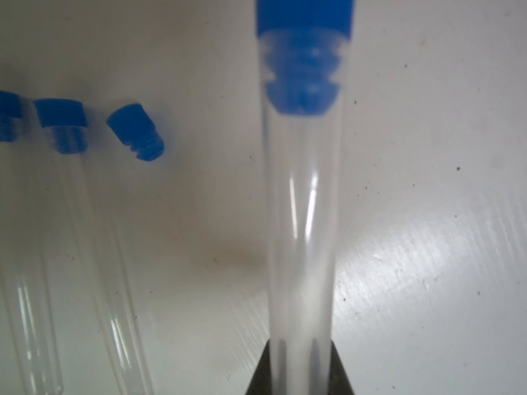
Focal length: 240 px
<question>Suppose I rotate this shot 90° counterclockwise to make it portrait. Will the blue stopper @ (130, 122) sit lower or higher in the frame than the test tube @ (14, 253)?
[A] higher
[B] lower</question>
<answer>[A]</answer>
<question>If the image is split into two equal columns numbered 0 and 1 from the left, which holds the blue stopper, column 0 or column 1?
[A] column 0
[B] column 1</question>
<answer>[A]</answer>
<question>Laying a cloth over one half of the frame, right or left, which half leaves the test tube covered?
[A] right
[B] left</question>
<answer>[B]</answer>
